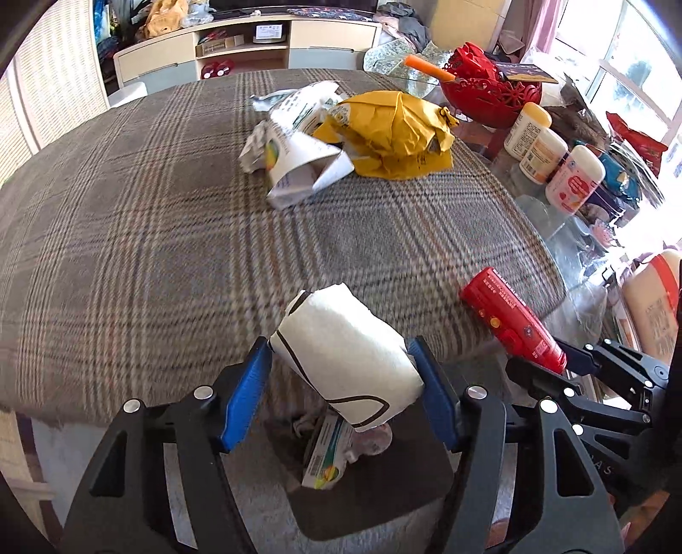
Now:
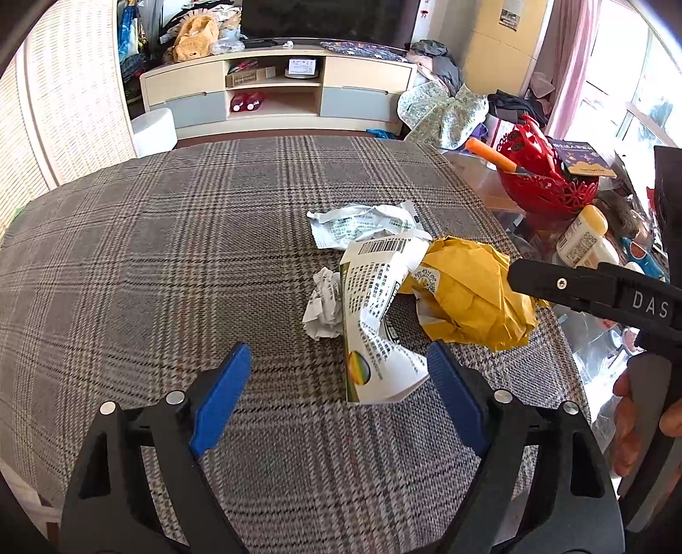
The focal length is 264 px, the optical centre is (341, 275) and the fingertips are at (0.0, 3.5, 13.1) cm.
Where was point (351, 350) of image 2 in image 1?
[267, 144]
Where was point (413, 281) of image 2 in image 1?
[331, 118]
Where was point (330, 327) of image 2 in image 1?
[261, 159]
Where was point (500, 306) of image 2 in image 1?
[397, 106]
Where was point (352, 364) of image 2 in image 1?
[267, 154]
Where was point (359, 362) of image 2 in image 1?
[271, 148]
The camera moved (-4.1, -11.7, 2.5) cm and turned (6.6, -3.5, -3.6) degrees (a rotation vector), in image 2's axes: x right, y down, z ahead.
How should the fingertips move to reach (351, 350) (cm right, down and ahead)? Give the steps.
Match in image 1: (267, 144)
Lens distortion: too large to triangulate
Depth ≈ 14.7 cm
Right of the camera = (x - centre x) * depth / focal length = (351 - 341) * 14.7 / 264 = 0.6 cm
Down from the camera = (y - centre y) * depth / focal length = (350 - 275) * 14.7 / 264 = 4.2 cm
From the fingertips = (right, down, depth) - fingertips = (0.6, 4.2, 14.7) - (0.0, 3.5, 13.1) = (0.6, 0.7, 1.6) cm
Between the fingers? maybe
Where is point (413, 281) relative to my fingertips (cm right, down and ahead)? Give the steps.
Match in image 1: (331, 118)
Lens distortion: too large to triangulate
Depth ≈ 19.1 cm
Right of the camera = (x - centre x) * depth / focal length = (413 - 341) * 19.1 / 264 = 5.2 cm
Down from the camera = (y - centre y) * depth / focal length = (281 - 275) * 19.1 / 264 = 0.4 cm
From the fingertips = (right, down, depth) - fingertips = (5.2, 0.4, 19.1) - (0.0, 3.5, 13.1) = (5.2, -3.1, 6.0) cm
Between the fingers? no
